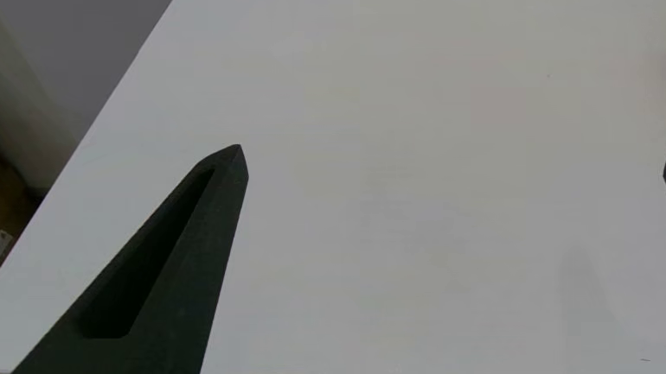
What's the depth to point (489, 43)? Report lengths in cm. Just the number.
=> 45.1
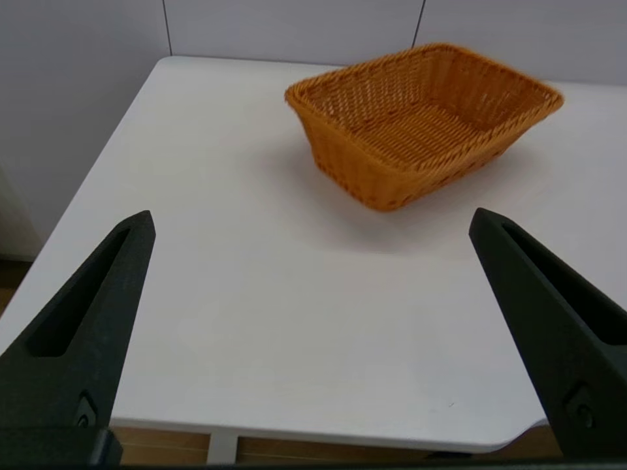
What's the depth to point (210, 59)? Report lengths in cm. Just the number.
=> 67.2
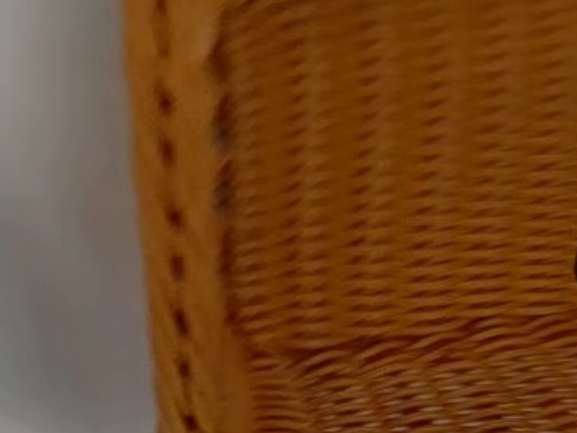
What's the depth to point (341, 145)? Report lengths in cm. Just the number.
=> 29.3
